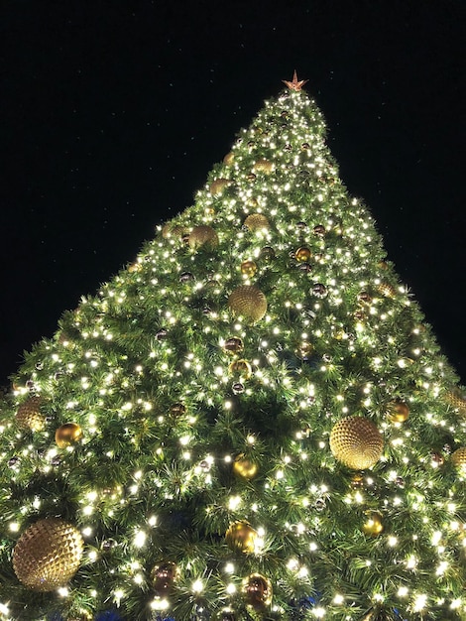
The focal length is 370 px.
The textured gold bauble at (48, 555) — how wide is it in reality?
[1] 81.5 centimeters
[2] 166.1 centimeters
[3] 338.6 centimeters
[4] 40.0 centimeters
[4] 40.0 centimeters
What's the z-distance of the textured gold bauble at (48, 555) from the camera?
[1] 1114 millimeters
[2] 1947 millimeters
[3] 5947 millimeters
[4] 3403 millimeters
[2] 1947 millimeters
